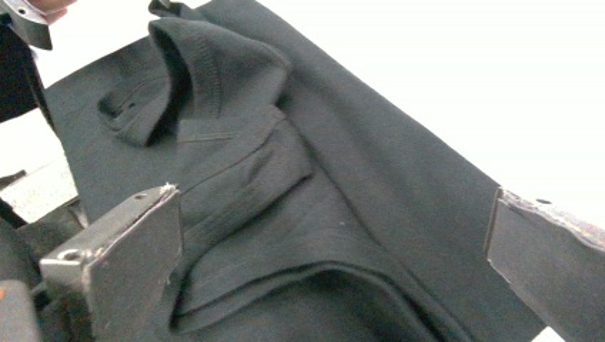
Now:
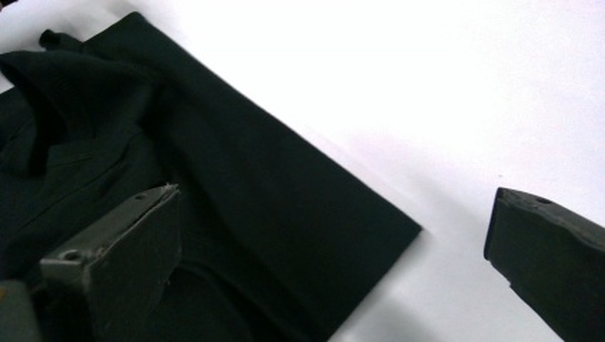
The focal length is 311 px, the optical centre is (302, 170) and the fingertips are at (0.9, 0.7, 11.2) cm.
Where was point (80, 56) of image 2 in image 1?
[223, 30]
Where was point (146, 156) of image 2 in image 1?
[294, 144]
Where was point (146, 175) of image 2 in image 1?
[295, 166]
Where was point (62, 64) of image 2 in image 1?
[209, 37]
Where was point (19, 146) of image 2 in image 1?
[143, 115]
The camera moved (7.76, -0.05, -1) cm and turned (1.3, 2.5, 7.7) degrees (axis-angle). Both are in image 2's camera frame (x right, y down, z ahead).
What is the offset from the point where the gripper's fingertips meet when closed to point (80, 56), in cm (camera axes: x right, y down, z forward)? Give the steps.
In image 1: (223, 30)
Lens distortion: small
Without the rotation = (223, 30) rotated by (-1.3, -2.5, -7.7) degrees = (191, 49)
Disparity in x = 191 - 80 = 111 px
Pixels from centre = 191 - 302 = -111 px
Depth = (focal length * move right - pixels from centre * move ahead) / disparity = (311 * 7.76 - (-111) * (-1)) / 111 = (2413.36 - 111) / 111 = 2302.36 / 111 = 20.7 cm
Right of the camera ~ -14.9 cm
Down from the camera ~ -7.7 cm
Offset = (right, down, depth) - fingertips = (-14.9, -7.7, 20.7) - (0.9, 0.7, 11.2) = (-15.8, -8.4, 9.5) cm
Is that point where the fingertips would close? no
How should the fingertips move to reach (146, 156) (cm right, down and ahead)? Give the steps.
In image 1: (294, 144)
Lens distortion: small
Without the rotation = (294, 144) rotated by (-1.3, -2.5, -7.7) degrees = (278, 153)
Disparity in x = 278 - 146 = 132 px
Pixels from centre = 278 - 302 = -24 px
Depth = (focal length * move right - pixels from centre * move ahead) / disparity = (311 * 7.76 - (-24) * (-1)) / 132 = (2413.36 - 24) / 132 = 2389.36 / 132 = 18.1 cm
Right of the camera = (x - centre x) * depth / focal length = (146 - 302) * 18.1 / 311 = -9.1 cm
Down from the camera = (y - centre y) * depth / focal length = (156 - 170) * 18.1 / 311 = -0.8 cm
Offset = (right, down, depth) - fingertips = (-9.1, -0.8, 18.1) - (0.9, 0.7, 11.2) = (-10.0, -1.5, 6.9) cm
Is that point where the fingertips would close? no
